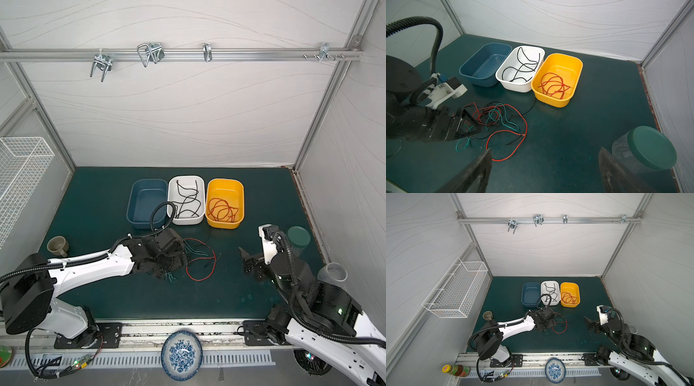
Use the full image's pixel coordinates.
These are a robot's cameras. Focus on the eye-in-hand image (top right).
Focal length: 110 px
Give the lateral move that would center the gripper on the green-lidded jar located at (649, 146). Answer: Right by 219 mm
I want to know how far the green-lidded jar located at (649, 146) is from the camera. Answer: 226 mm
